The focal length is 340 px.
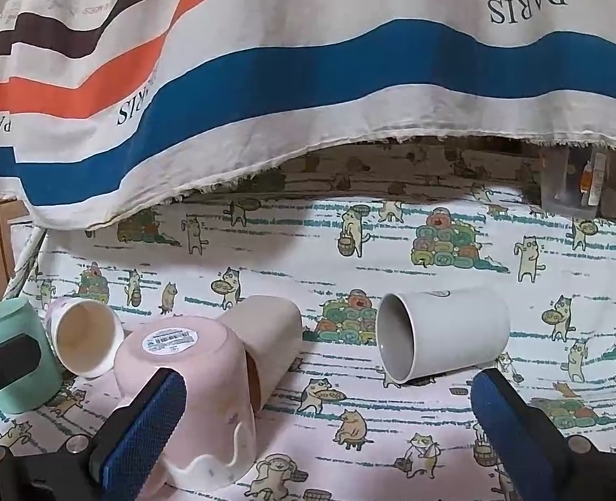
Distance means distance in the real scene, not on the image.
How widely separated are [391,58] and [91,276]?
1.621 ft

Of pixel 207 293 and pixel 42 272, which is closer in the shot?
pixel 207 293

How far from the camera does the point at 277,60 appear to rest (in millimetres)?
277

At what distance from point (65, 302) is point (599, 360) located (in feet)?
1.941

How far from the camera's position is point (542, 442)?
57mm

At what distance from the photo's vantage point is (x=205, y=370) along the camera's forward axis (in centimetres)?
16.5

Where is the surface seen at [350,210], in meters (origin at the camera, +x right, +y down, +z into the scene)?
(0.044, -0.042, 0.357)

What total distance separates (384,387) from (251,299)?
0.487 feet

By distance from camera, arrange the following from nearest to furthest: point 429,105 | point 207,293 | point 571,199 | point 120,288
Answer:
point 429,105, point 571,199, point 207,293, point 120,288

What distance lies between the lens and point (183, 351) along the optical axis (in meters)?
0.175

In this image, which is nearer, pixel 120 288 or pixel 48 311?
pixel 48 311

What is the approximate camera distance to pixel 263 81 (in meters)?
0.272

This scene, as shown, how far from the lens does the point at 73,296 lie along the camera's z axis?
0.463 m

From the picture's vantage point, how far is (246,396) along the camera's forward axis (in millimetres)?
190

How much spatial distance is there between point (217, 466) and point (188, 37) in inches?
13.66

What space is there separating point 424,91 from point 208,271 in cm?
31.3

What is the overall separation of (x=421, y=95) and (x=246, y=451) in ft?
0.975

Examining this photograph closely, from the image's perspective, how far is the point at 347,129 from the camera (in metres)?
0.318

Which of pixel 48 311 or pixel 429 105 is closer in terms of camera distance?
pixel 429 105

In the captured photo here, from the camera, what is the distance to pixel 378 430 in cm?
22.6

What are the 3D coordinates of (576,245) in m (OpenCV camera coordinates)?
(0.295, -0.010, 0.294)

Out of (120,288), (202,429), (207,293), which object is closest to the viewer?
(202,429)

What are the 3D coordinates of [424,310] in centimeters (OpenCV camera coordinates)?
(9.4, 4.8, 26.4)
